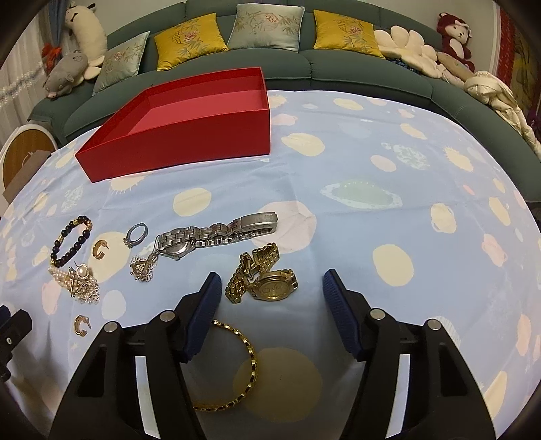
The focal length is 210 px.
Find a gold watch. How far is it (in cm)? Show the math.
Position in the image: (267, 280)
Edges: (248, 292), (297, 280)
Apparent size = sqrt((297 - 248)^2 + (292 - 280)^2) = 50 px
True size ≈ 2.9 cm
Distance = focal length * true size / apparent size = 210 * 2.9 / 50 = 12.2 cm
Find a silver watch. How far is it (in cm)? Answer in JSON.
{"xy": [209, 237], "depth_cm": 14.3}
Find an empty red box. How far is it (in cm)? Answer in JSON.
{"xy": [176, 135], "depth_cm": 17.2}
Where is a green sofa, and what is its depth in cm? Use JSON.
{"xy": [337, 64], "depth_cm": 68.9}
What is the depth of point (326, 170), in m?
0.186
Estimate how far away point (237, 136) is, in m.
0.182
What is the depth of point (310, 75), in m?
0.714
